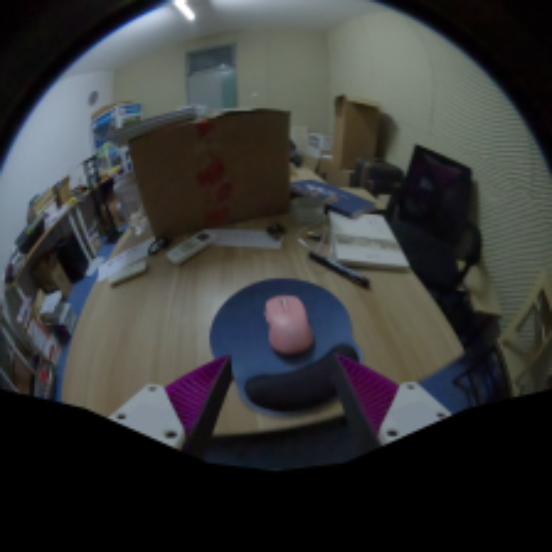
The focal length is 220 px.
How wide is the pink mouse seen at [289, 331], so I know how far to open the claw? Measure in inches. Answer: 2.2 in
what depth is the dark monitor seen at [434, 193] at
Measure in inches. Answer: 39.0 in
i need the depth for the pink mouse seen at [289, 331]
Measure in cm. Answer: 29.1 cm
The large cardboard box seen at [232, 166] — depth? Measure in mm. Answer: 488 mm
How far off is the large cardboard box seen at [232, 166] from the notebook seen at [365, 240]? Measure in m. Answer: 0.381 m
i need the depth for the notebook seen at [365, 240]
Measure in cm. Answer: 49.6 cm
